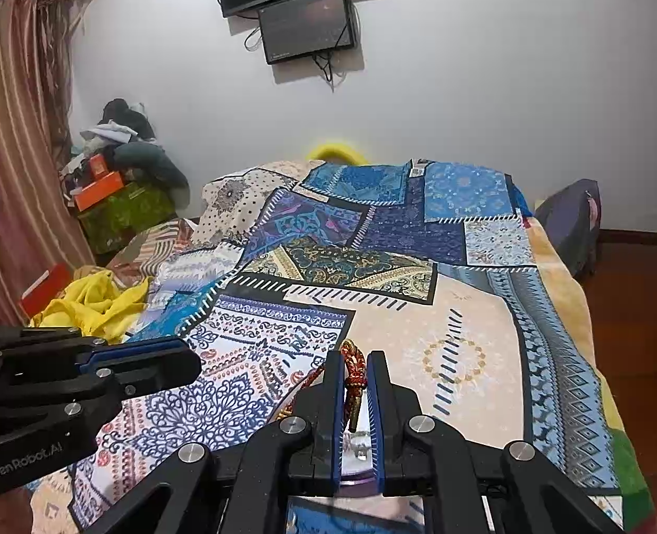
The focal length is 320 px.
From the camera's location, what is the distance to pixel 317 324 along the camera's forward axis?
0.329 m

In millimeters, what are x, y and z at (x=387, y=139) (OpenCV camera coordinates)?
(256, -572, 1355)

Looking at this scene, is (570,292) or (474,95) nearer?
(570,292)

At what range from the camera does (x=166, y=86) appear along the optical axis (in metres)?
1.426

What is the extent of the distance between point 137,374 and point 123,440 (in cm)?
16.8

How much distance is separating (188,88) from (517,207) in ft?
5.354

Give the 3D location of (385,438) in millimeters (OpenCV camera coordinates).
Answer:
(14, 43, 71)

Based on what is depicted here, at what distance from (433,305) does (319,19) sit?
129.2 centimetres

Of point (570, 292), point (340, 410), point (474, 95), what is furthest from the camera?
point (474, 95)

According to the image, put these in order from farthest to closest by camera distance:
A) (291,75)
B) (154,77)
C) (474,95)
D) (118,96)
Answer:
(118,96) > (154,77) > (291,75) > (474,95)

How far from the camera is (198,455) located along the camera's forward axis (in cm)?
6.3

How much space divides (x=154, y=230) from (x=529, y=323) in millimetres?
1297

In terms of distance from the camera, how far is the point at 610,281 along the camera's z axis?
1030mm

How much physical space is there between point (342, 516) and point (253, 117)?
1608mm

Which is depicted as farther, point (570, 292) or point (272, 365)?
point (570, 292)

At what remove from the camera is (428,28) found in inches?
40.09

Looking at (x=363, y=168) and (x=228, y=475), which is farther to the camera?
(x=363, y=168)

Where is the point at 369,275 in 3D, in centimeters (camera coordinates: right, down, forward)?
(4.7, 1.0, 37.4)

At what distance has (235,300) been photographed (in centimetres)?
37.7

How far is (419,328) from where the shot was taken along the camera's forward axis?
11.81 inches

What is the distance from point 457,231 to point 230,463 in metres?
0.608

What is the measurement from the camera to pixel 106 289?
0.689 meters

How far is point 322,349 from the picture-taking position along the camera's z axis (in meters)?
0.301
